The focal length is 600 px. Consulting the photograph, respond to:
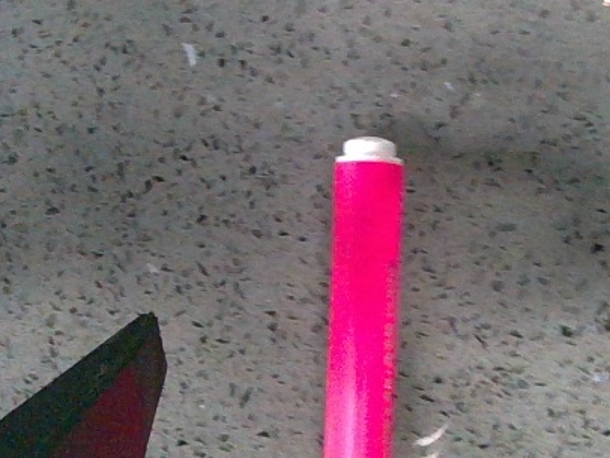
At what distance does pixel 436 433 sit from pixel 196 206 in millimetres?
79

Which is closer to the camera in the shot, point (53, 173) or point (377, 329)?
point (377, 329)

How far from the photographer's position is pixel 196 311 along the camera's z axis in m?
0.15

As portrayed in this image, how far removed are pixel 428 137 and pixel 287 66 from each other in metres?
0.04

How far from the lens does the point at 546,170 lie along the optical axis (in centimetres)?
13.8

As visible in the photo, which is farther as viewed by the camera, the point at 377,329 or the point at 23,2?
the point at 23,2

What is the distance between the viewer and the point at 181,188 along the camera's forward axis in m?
0.15

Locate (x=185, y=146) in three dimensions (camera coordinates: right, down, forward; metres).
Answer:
(-0.029, -0.020, 0.149)

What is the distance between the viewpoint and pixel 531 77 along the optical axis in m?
0.14

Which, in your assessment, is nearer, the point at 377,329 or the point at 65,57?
the point at 377,329

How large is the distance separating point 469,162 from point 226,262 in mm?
63

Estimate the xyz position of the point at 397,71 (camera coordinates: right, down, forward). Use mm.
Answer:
(23, -38, 143)

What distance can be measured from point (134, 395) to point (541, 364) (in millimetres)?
93

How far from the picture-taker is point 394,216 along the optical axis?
0.437 feet

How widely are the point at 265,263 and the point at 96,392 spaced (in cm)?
6.9

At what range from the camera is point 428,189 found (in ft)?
0.47

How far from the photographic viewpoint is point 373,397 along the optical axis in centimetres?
13.3

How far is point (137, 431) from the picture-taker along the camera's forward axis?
9.3cm

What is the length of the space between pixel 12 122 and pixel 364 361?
0.11 m

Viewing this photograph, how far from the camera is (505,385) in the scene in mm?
139

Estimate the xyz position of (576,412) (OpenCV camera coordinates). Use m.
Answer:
(0.063, 0.043, 0.137)
